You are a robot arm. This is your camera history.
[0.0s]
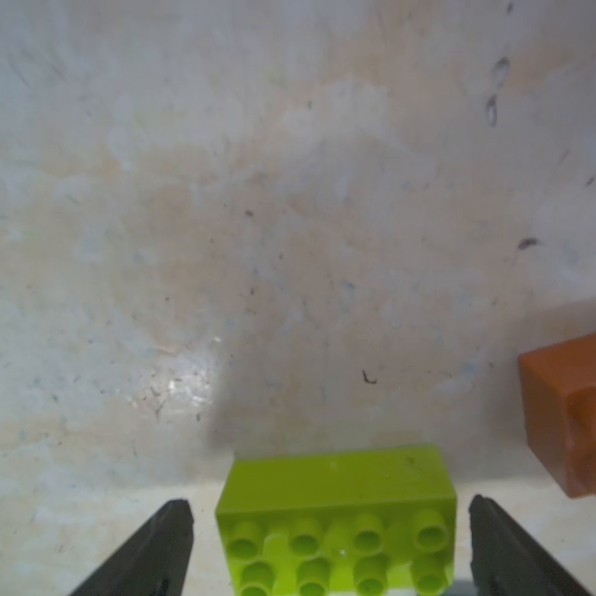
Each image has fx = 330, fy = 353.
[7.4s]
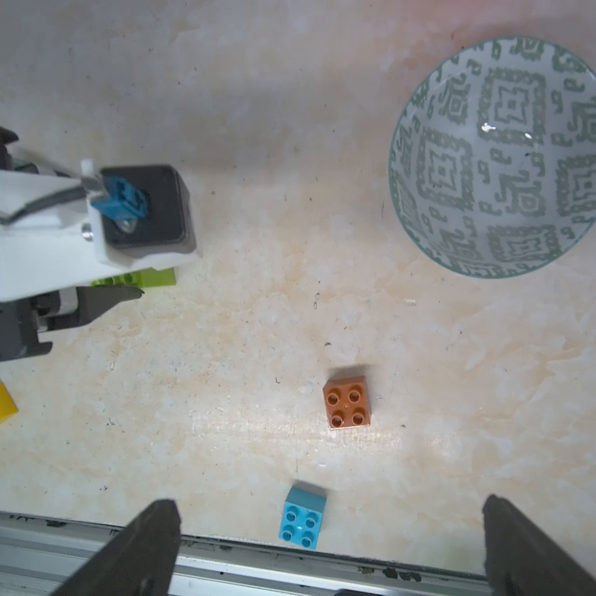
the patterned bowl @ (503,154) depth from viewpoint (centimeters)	21.0
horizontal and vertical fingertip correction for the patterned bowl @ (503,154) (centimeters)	right 10.6, then up 7.9
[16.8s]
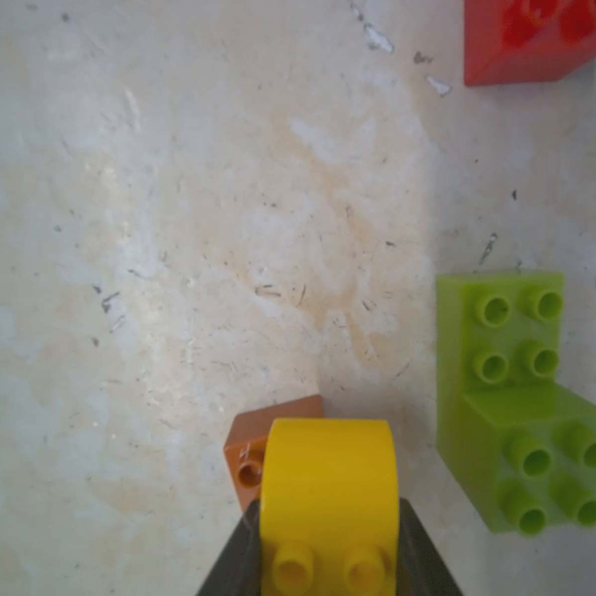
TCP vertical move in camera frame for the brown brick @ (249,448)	up
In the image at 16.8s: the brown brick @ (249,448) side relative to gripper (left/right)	left
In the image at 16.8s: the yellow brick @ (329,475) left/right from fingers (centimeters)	left 0.1
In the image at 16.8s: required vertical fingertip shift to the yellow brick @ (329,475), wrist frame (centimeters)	up 2.6
